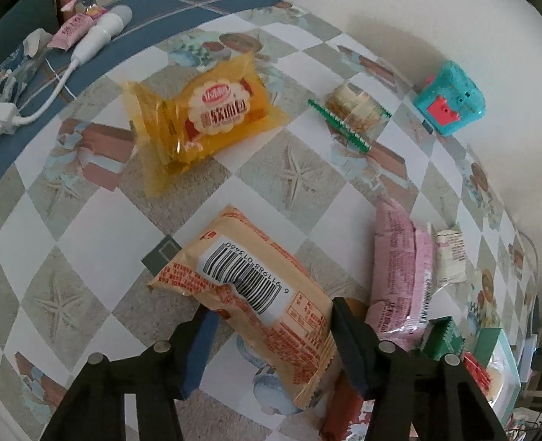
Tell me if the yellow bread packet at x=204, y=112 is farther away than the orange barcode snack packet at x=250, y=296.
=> Yes
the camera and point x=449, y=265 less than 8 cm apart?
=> No
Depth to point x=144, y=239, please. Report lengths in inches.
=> Around 5.1 in
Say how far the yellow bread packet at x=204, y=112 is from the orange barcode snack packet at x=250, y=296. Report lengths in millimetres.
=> Around 99 mm
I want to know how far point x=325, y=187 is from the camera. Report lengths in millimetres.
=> Around 172 mm
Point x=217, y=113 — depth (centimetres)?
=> Around 12.3 cm
